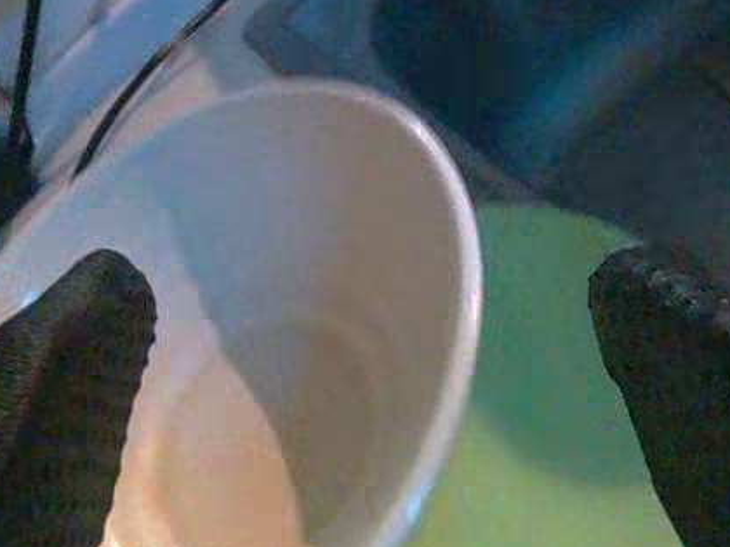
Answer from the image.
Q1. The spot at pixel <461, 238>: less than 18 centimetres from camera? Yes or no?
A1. yes

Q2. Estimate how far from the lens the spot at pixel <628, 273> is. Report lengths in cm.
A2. 9.0 centimetres

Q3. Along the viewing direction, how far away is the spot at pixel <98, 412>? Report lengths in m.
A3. 0.081 metres

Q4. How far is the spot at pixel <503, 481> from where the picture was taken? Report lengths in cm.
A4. 16.8 centimetres

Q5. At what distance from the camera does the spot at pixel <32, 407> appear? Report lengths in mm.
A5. 65 millimetres

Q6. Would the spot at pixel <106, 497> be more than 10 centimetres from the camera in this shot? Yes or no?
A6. no

